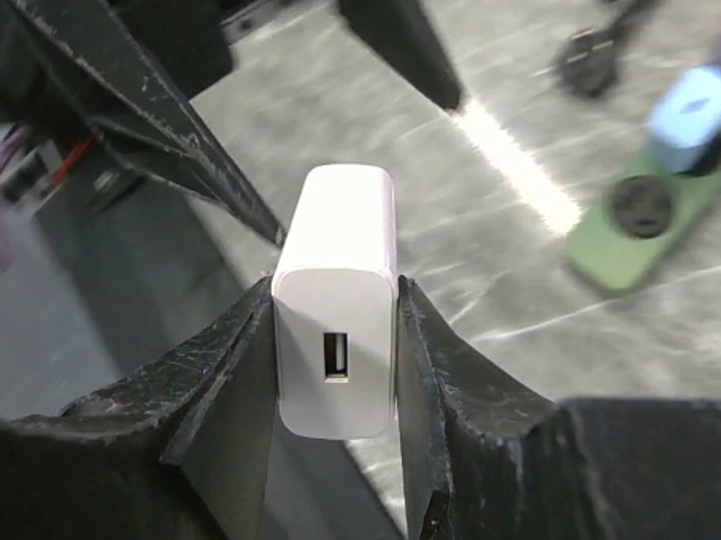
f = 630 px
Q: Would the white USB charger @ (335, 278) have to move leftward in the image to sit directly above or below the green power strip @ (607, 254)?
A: No
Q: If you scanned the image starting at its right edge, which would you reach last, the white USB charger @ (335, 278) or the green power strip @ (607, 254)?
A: The white USB charger
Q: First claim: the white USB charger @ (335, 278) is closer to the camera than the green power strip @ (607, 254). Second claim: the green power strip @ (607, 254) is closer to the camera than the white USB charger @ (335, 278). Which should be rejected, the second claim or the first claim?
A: The second claim
